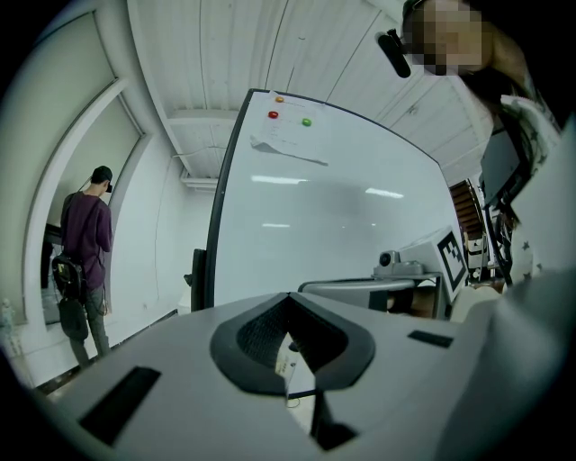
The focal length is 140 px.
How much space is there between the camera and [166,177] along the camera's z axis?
6.151ft

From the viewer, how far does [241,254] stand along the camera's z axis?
24.8cm

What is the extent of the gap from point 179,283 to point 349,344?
3658 mm

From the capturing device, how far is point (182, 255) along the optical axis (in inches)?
103.93

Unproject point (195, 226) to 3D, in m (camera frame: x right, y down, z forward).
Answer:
(-2.209, -0.085, 2.868)

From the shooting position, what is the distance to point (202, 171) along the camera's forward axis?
8.729 feet

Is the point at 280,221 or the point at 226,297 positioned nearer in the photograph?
the point at 226,297

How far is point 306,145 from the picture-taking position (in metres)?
0.336

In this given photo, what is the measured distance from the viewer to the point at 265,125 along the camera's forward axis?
324 millimetres

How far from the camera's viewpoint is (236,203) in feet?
0.866

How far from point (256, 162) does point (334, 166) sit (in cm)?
20.7

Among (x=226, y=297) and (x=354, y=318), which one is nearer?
(x=354, y=318)

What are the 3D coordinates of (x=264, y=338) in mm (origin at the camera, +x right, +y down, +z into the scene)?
(-16, 71, 75)

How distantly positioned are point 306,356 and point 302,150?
0.396m

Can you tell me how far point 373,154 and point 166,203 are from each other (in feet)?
10.249

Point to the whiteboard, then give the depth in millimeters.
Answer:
(333, 216), 311 millimeters

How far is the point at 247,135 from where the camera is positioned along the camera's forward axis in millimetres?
305
